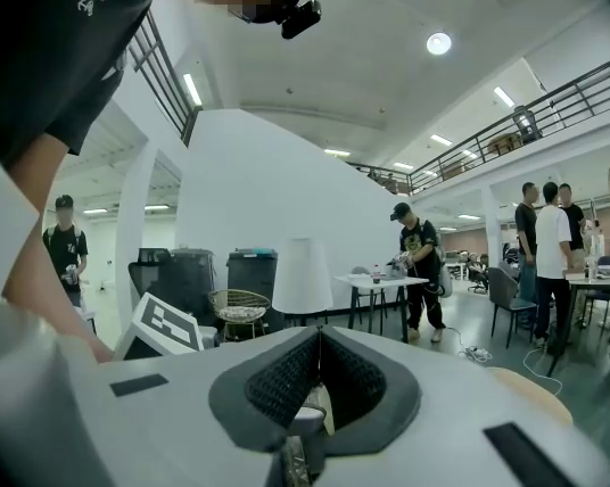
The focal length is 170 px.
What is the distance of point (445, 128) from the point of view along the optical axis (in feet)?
13.740

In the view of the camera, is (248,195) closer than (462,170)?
Yes

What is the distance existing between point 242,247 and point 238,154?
149.6cm

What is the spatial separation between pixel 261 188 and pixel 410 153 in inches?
271.44

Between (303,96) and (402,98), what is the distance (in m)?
3.089

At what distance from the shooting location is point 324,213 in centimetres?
268.4

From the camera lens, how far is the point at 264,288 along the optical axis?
175.0 cm

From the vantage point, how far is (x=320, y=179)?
270.7 centimetres

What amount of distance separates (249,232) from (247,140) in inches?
61.15

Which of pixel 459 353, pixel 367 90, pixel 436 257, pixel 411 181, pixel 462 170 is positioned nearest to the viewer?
pixel 459 353

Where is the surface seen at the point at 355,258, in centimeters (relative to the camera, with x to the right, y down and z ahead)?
(82.6, 25.4, 273.3)

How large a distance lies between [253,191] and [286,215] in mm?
620

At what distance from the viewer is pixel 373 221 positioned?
286.0cm

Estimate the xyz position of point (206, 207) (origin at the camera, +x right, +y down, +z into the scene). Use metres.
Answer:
(-1.466, -0.525, 2.377)

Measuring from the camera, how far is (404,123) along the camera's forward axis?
4.516m

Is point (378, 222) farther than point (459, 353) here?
Yes

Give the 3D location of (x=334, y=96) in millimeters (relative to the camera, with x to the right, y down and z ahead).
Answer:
(813, -4564, 4304)

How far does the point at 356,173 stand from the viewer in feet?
9.341

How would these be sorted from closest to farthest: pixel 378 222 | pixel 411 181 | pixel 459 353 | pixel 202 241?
pixel 459 353
pixel 202 241
pixel 378 222
pixel 411 181

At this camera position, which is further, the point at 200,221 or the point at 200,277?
the point at 200,221

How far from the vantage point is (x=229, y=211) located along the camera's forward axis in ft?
7.956

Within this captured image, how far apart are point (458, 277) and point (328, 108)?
7647 mm

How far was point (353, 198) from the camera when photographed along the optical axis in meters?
2.801
